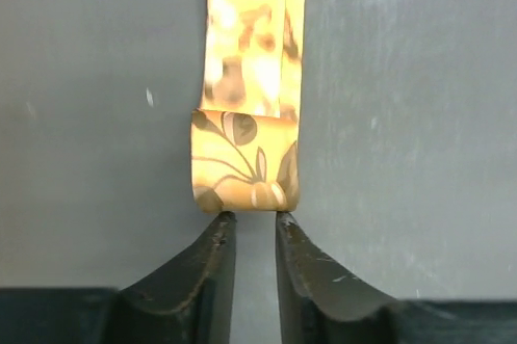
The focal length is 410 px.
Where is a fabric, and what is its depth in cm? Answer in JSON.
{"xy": [244, 120], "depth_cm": 12.9}
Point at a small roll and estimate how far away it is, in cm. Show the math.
Location: (242, 153)
Endpoints: (192, 161), (297, 159)
Apparent size = sqrt((297 - 192)**2 + (161 - 159)**2) = 105 px
Actual size ~ 3.3 cm
Depth = focal length * actual size / apparent size = 410 * 3.3 / 105 = 12.9 cm
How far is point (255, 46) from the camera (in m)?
0.170
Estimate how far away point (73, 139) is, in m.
0.179
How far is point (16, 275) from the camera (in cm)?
18.7
